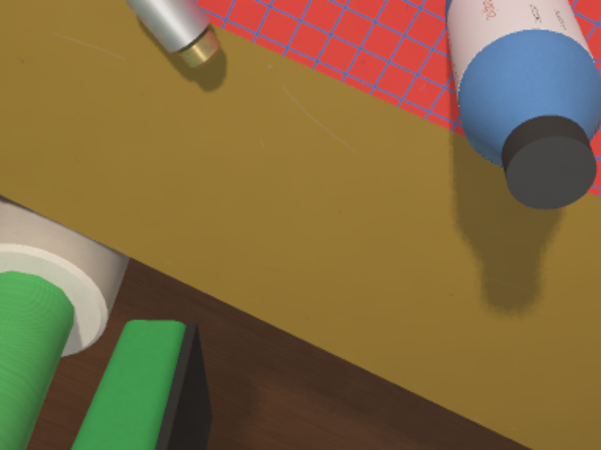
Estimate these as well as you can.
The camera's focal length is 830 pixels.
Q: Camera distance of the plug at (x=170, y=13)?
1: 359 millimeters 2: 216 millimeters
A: 1
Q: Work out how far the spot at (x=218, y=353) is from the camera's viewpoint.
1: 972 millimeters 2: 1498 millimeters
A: 2
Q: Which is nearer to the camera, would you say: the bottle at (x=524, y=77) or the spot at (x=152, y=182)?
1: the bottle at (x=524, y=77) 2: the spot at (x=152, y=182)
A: 1
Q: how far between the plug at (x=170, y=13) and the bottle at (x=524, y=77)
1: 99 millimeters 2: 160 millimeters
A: 2
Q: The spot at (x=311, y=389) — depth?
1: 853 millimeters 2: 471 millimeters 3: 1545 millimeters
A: 3
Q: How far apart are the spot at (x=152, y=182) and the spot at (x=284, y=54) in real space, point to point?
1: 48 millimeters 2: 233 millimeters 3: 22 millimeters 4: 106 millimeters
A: 4
